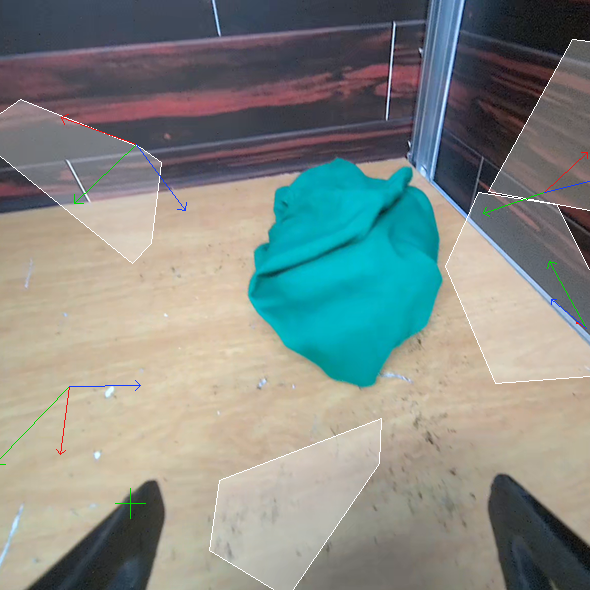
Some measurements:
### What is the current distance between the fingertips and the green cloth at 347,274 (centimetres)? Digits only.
15.9

